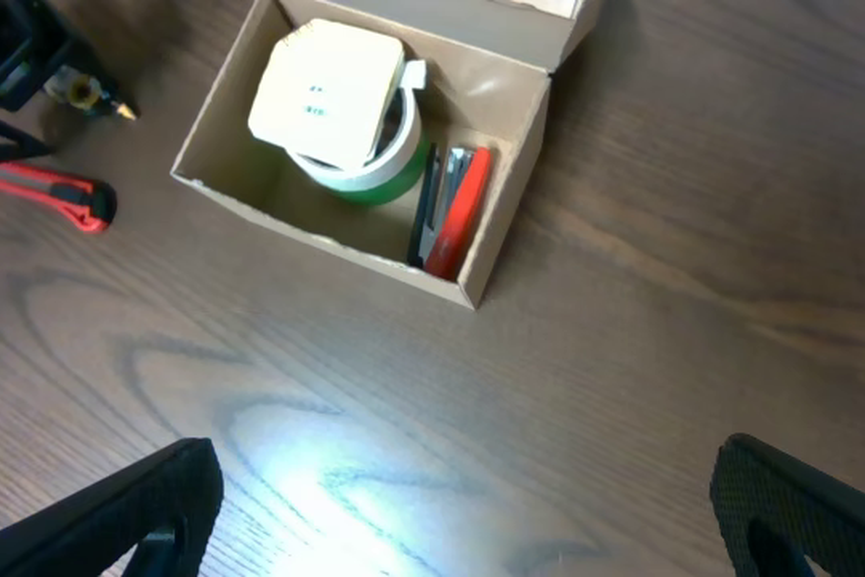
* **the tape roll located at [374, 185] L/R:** left
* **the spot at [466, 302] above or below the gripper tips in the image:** above
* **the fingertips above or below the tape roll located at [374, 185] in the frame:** below
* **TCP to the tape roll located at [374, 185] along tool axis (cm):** 27
